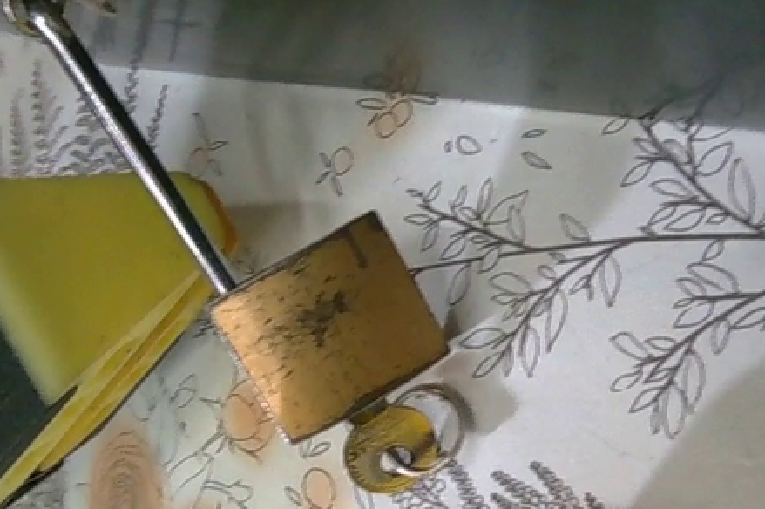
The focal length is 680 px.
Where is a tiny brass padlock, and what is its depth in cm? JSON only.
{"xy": [333, 326], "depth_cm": 9.9}
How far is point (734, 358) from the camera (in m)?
0.086
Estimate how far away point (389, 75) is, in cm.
11.7
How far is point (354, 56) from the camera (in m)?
0.111
